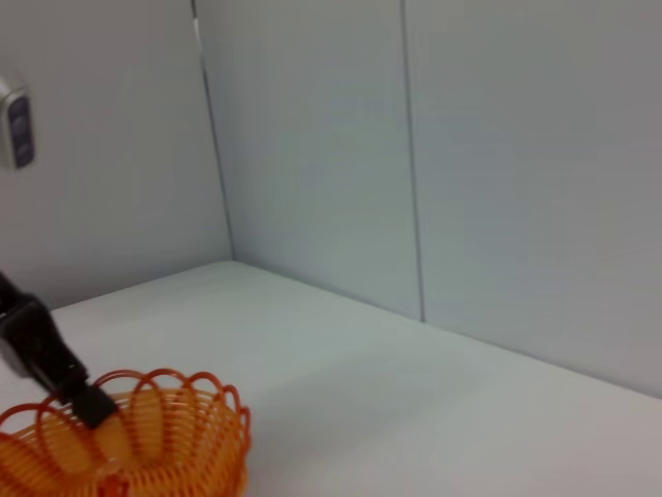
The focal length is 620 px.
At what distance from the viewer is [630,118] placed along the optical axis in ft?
1.287

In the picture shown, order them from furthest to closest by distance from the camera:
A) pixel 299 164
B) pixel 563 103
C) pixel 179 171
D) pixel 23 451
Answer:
1. pixel 179 171
2. pixel 299 164
3. pixel 563 103
4. pixel 23 451

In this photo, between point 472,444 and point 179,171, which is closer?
point 472,444

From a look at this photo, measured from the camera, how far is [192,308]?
0.733 meters

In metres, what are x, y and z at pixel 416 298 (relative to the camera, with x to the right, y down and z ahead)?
(0.077, 0.048, 0.609)

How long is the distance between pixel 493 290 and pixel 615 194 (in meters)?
0.142

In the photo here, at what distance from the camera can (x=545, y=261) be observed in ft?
1.554

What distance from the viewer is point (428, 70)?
1.694ft

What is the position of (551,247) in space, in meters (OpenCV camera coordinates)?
(0.158, -0.001, 0.466)

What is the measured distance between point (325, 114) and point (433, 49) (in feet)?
0.568

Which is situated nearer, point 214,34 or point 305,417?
point 305,417

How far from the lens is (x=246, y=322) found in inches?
26.34

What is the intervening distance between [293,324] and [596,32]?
1.278ft

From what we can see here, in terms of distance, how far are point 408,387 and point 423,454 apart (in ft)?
0.289

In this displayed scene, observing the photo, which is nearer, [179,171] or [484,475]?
[484,475]

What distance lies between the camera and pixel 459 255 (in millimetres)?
545

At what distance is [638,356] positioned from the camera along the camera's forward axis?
435 millimetres

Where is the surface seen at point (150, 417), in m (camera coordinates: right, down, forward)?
(-0.115, 0.103, 0.387)

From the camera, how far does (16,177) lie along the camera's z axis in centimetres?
76.0

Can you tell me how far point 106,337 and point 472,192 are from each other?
16.44 inches

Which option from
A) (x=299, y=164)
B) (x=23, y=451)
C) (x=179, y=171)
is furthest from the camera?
(x=179, y=171)

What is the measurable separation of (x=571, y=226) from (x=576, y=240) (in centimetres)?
1.1

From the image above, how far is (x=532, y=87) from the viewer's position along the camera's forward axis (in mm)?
441
